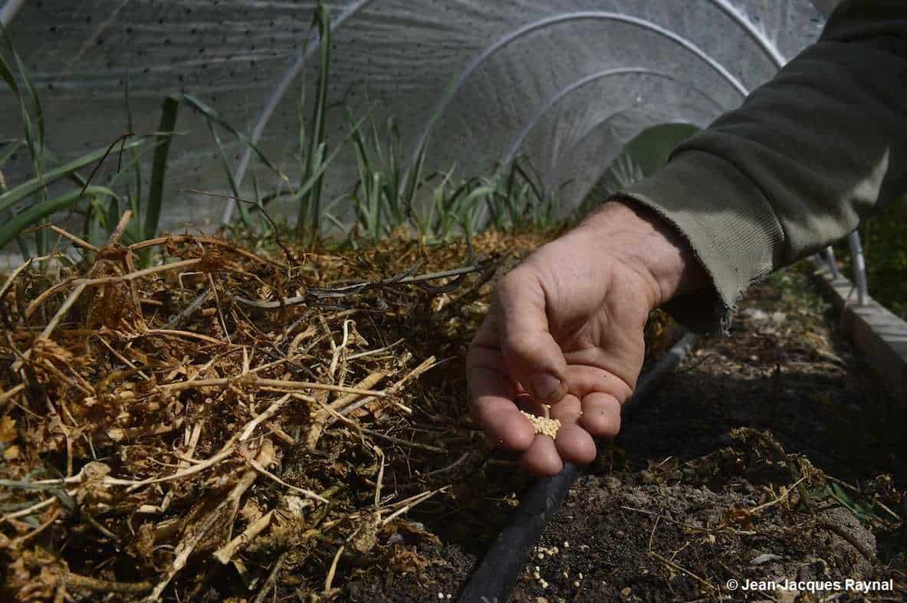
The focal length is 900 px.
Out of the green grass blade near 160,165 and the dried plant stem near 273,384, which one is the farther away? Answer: green grass blade
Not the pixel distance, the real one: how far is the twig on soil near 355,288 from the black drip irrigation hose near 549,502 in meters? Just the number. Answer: 0.237
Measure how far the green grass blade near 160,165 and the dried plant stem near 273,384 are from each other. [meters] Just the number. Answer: 0.406
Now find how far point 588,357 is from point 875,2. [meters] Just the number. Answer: 0.429
